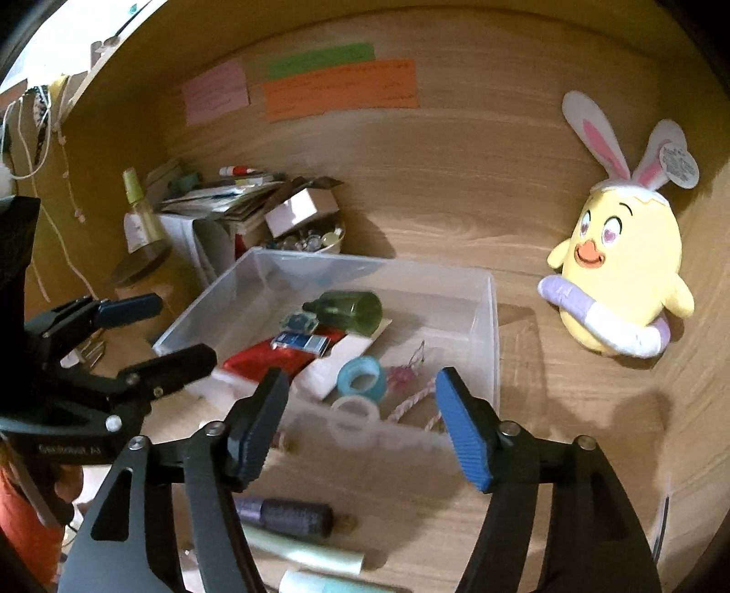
How wide is the green bottle located at (356, 311), for grasping purposes in millimetres? Format: JSON
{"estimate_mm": 37}
How far does the green bottle located at (356, 311) extend at its longest in millimetres? Format: JSON
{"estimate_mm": 70}
